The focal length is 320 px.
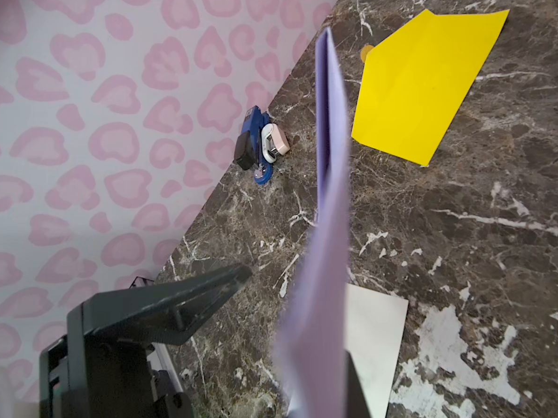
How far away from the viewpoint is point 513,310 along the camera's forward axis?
0.827 ft

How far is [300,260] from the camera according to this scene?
43.4 cm

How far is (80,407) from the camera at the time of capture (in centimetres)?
14.7

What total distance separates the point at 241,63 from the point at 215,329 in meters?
0.446

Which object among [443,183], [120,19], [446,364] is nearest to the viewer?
[446,364]

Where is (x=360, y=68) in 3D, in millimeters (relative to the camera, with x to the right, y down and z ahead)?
(135, -215, 489)

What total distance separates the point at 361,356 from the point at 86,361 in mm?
257

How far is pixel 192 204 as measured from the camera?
2.269 feet

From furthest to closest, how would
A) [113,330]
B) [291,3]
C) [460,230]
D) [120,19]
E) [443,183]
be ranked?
[291,3] > [120,19] > [443,183] > [460,230] > [113,330]

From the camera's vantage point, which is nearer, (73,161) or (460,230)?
(460,230)

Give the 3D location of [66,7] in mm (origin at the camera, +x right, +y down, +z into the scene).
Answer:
(-288, -263, 478)

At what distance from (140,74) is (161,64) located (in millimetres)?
38

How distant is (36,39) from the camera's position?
479mm

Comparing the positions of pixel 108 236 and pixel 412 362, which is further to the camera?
pixel 108 236

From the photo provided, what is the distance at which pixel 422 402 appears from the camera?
7.7 cm

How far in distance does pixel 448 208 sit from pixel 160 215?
1.771ft

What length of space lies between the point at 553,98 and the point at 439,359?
276 millimetres

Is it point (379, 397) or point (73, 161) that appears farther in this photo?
point (73, 161)

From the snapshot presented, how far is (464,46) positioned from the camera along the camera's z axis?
373mm

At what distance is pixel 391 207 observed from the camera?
368mm

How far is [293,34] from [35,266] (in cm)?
60.3

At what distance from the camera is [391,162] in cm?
39.1

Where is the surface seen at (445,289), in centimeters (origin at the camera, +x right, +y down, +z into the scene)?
(16.7, 7.5, 29.5)
